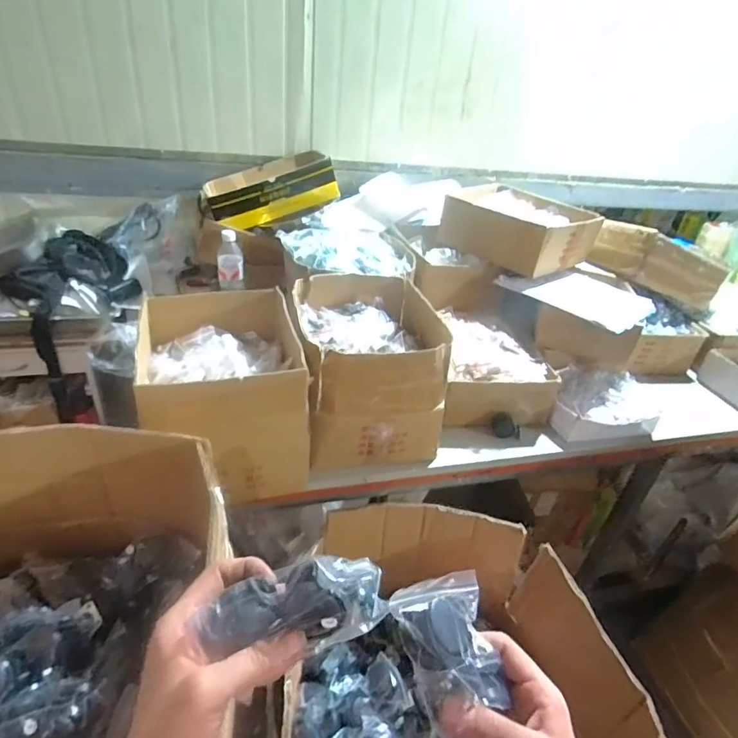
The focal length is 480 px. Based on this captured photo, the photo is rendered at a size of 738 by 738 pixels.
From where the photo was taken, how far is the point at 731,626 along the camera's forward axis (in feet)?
3.449

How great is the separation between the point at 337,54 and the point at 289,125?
23.2cm

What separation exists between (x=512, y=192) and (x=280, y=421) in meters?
0.968

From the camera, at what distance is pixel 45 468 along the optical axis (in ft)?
1.866

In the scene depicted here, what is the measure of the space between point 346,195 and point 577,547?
4.155 ft

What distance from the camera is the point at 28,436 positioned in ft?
1.793

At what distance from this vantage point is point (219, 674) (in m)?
0.275

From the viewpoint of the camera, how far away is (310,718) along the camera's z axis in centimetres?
73.8

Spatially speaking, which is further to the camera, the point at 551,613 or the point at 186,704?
the point at 551,613

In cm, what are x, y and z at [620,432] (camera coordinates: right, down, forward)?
(51.7, 13.2, 97.9)

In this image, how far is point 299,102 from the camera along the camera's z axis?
4.562 feet

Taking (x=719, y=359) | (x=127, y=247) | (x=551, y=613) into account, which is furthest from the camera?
(x=127, y=247)

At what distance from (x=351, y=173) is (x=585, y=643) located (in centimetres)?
137.4

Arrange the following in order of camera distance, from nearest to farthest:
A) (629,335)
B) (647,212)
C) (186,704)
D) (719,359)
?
(186,704) < (629,335) < (719,359) < (647,212)

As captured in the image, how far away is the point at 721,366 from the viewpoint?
1.190 meters

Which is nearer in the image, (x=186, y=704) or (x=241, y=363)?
(x=186, y=704)

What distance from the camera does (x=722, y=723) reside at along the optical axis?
3.731 feet

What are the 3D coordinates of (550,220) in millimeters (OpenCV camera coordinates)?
(482, -395, 1262)

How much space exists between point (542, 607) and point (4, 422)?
4.493ft

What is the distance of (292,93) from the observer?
1.373 m

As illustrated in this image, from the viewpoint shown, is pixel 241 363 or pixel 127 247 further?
pixel 127 247

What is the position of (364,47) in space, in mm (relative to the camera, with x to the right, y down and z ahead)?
(-14, -926, 1370)

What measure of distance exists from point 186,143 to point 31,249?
1.663 ft
